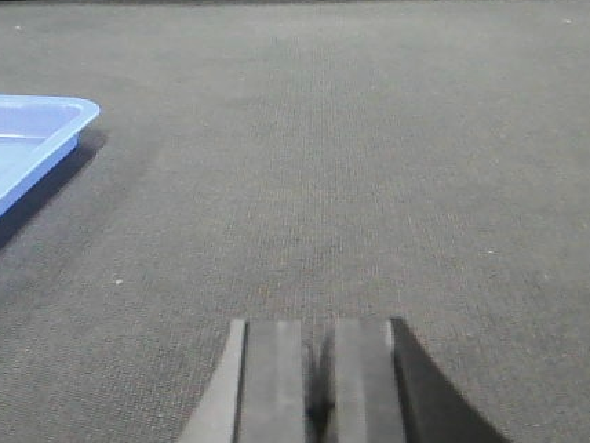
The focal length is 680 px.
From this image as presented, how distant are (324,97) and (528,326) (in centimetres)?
35.2

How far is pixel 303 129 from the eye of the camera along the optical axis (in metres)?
0.56

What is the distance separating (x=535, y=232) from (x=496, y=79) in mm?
318

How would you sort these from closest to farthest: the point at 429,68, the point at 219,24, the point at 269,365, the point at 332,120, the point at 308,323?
the point at 269,365 → the point at 308,323 → the point at 332,120 → the point at 429,68 → the point at 219,24

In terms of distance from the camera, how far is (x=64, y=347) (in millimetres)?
330

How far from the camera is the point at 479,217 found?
439 mm

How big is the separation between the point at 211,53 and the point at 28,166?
372 millimetres

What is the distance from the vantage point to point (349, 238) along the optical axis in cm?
40.6

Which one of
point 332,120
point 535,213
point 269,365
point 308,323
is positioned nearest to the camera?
point 269,365

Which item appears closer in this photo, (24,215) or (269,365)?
(269,365)

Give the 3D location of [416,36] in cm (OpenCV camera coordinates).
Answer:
(15.1, -22.9, 82.9)

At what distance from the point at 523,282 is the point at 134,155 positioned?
0.30 meters

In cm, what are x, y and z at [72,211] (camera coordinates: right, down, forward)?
(-14.4, -0.7, 44.9)

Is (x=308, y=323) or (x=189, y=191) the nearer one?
(x=308, y=323)

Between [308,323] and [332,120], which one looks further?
[332,120]

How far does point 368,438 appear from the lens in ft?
0.29

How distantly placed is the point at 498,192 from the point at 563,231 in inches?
2.40

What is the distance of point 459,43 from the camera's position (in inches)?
32.28

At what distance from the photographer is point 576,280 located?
1.217 feet

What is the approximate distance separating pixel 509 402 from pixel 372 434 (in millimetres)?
221

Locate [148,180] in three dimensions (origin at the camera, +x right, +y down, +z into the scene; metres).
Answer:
(-0.104, -0.030, 0.488)

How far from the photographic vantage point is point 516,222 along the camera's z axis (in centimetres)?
42.9

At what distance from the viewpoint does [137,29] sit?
0.88 meters
